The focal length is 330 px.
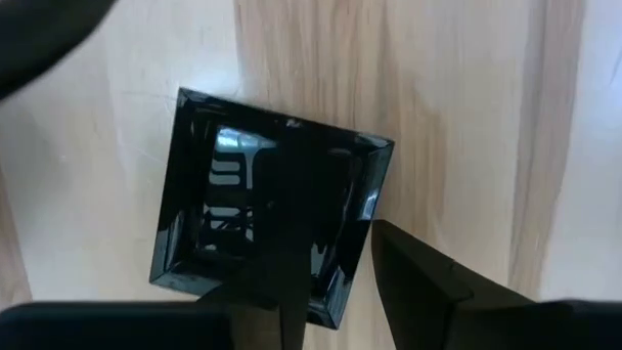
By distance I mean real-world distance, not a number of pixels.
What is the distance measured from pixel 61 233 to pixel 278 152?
81 mm

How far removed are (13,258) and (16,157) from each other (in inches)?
1.44

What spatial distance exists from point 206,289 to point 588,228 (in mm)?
124

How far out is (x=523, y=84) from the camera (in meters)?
0.10

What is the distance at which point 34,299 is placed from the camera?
0.12 m

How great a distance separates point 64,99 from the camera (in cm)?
10.4

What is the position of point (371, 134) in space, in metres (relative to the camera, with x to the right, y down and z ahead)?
(0.019, -0.012, 0.101)

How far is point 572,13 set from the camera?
0.09m

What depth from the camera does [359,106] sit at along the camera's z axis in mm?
101

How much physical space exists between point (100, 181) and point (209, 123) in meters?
0.04

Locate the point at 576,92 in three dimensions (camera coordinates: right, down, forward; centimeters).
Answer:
(7.9, -2.5, 9.7)

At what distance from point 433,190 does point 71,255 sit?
12.4cm

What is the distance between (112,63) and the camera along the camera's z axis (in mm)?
101

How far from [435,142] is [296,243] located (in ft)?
0.17

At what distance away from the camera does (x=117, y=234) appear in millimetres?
112

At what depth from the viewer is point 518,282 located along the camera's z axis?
0.359 feet

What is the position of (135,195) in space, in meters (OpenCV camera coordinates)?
(-0.058, 0.007, 0.109)

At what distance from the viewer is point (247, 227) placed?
0.11 meters
